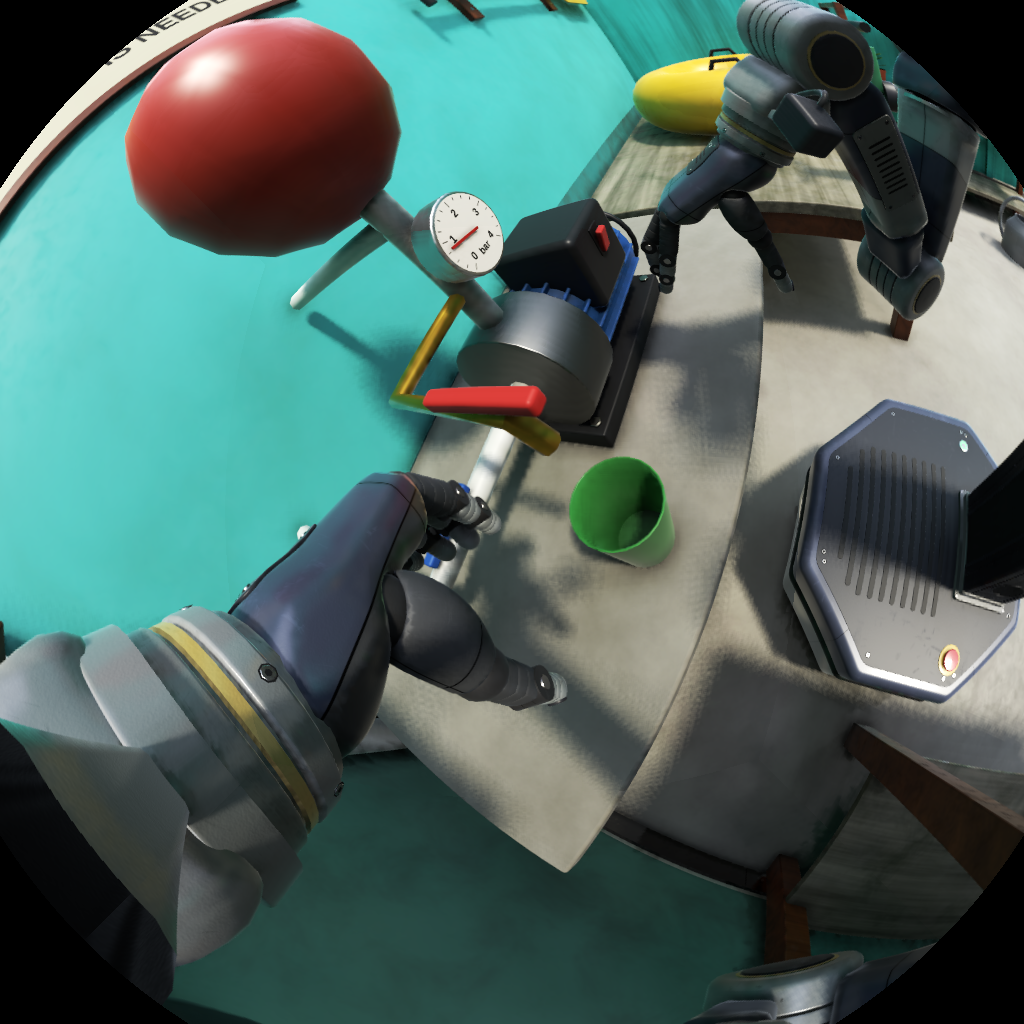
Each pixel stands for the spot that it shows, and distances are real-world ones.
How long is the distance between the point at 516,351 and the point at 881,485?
0.600m

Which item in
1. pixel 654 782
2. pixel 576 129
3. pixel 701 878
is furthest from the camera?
pixel 576 129

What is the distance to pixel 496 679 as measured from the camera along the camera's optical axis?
0.115 m

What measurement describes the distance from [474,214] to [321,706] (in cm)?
29.3

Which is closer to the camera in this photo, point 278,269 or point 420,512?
point 420,512

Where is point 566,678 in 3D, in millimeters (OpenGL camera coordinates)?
(55, -168, -339)

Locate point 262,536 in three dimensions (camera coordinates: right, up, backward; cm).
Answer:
(-35.4, -3.5, -43.4)

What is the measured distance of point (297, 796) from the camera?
0.043 metres

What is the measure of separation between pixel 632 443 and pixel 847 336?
3.127 ft

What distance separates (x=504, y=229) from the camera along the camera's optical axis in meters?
0.617

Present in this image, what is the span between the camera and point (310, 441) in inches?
18.26

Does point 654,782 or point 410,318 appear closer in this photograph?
point 410,318

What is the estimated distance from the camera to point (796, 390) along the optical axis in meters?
0.709

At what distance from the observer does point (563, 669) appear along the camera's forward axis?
345 mm

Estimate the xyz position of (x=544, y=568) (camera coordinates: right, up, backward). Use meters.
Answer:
(0.036, -0.062, -0.399)

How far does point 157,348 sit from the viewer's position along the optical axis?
0.856 ft

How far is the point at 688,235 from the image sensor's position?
1.440 ft

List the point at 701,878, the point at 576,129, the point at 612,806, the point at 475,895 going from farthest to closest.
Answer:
the point at 576,129 > the point at 701,878 > the point at 475,895 > the point at 612,806

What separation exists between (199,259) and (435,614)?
540mm

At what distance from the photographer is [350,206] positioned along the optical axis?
0.558ft

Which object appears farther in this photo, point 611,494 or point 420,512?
point 611,494

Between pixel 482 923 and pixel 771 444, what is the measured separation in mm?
1078

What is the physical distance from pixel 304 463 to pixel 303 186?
0.398 metres
